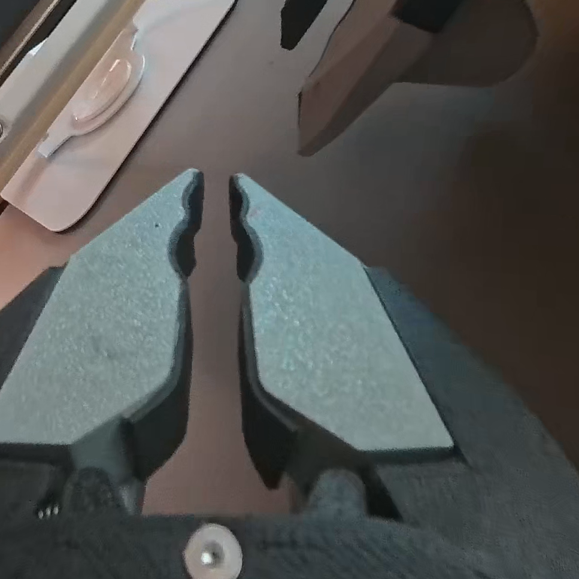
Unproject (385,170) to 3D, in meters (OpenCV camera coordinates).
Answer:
(0.036, -0.049, 0.196)

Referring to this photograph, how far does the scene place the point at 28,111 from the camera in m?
0.20

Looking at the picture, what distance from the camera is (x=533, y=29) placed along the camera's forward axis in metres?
0.15

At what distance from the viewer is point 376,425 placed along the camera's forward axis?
0.07 metres

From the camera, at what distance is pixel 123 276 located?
0.09 meters

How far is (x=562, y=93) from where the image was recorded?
0.568ft

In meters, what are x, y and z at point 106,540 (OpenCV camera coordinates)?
(-0.020, 0.026, 0.053)

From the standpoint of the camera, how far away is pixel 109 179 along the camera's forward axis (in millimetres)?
300

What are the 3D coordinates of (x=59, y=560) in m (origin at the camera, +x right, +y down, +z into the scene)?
(-0.024, 0.027, 0.051)

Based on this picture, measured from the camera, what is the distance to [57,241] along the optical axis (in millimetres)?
299

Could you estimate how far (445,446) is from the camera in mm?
72

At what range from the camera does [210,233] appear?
230mm
